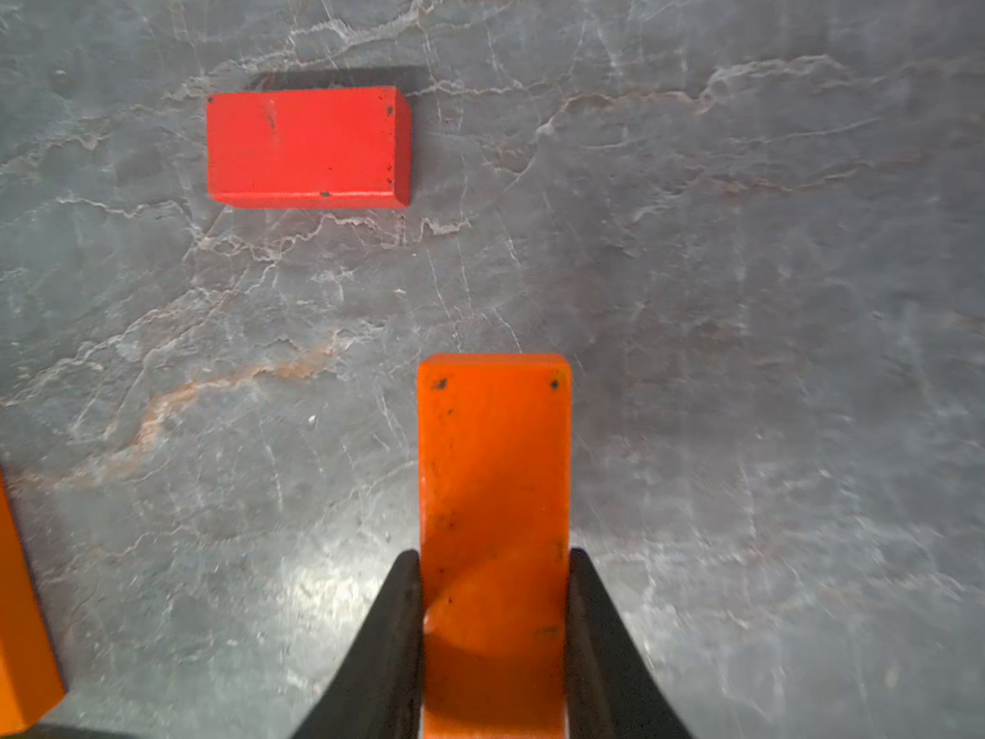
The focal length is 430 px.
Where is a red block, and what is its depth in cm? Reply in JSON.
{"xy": [302, 147], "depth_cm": 13.4}
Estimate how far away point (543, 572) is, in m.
0.084
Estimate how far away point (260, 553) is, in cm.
16.0
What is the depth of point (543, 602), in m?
0.084
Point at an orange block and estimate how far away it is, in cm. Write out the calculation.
Location: (496, 401)
Endpoints: (421, 546), (567, 546)
Span in pixels = 567 − 421 = 146 px
Real span ≈ 2.9 cm
Depth = focal length × real span ÷ span in pixels = 430 × 2.9 ÷ 146 = 8.5 cm
